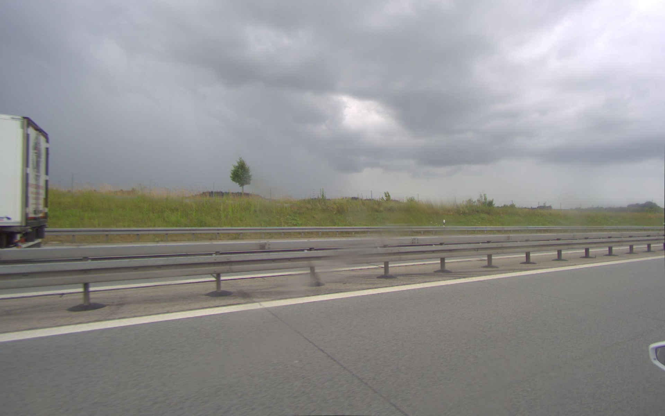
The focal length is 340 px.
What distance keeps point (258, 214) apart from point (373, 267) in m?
15.3

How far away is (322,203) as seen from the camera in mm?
27269

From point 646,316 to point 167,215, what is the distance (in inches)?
848

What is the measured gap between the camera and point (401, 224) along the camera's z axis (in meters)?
26.6

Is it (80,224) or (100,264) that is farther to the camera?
(80,224)

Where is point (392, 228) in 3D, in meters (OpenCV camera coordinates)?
(4.53, 1.38, 27.06)

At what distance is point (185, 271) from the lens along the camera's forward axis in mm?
5807

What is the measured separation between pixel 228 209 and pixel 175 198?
11.0 ft

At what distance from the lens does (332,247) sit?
803 cm

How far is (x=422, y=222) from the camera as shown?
29.3 metres

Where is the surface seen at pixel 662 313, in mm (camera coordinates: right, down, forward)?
(5016, 1519, 5223)

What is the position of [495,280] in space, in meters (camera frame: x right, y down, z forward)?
(3.59, 1.49, 7.62)

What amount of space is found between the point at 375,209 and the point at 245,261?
77.8 feet

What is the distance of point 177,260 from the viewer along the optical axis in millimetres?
5798

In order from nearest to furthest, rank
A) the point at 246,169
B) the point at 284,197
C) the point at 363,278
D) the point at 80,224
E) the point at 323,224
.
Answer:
the point at 363,278 < the point at 80,224 < the point at 323,224 < the point at 284,197 < the point at 246,169

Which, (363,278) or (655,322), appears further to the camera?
(363,278)

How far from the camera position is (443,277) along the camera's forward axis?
7.67m

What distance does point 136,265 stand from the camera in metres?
5.48

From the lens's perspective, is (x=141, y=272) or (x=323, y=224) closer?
(x=141, y=272)

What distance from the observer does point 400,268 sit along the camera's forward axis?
9.57 meters

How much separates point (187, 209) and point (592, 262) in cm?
2071

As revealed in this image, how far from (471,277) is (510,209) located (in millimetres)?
36084

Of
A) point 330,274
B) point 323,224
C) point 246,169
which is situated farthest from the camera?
point 246,169
